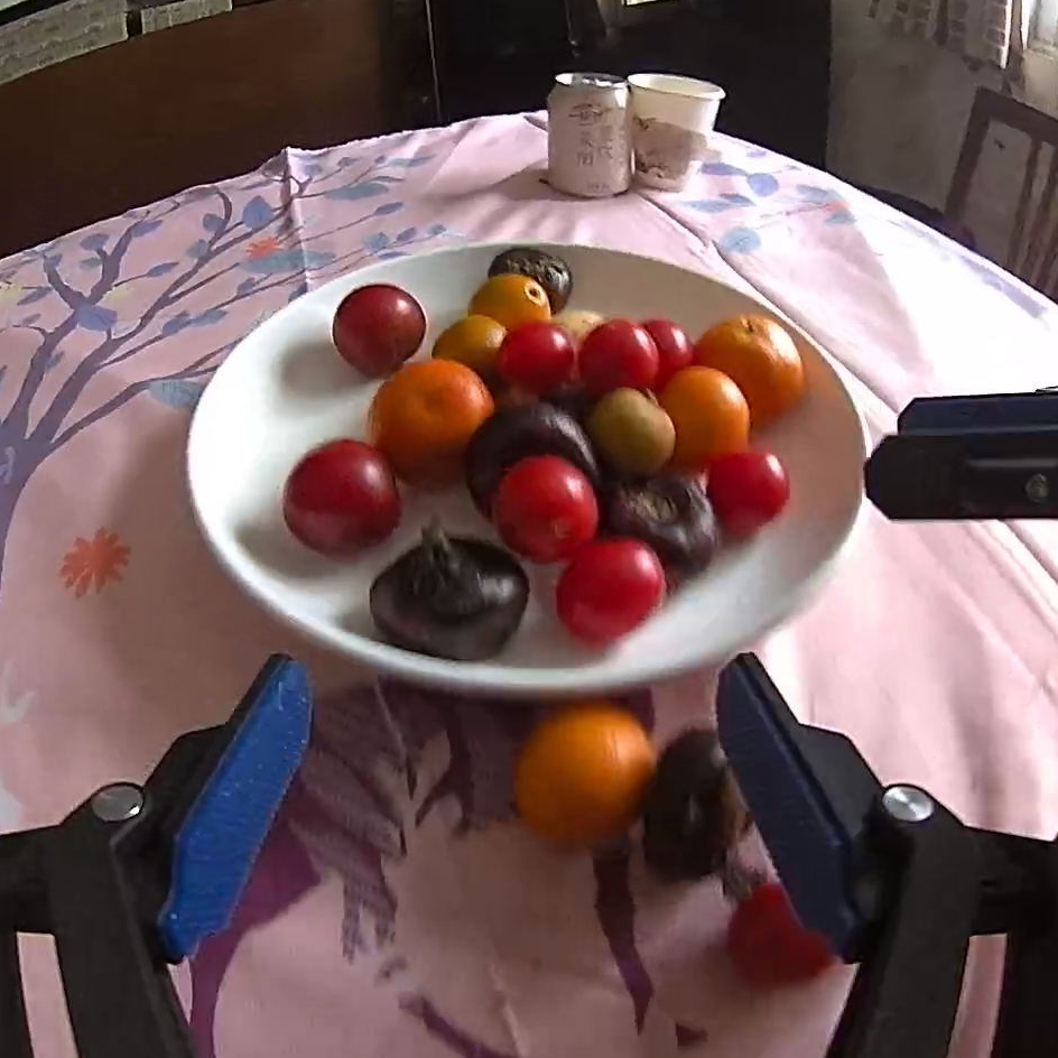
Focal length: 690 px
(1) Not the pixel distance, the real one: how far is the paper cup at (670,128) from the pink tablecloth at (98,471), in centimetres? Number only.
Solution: 44.2
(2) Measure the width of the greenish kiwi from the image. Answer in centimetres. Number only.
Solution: 3.1
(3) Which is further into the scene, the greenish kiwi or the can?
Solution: can
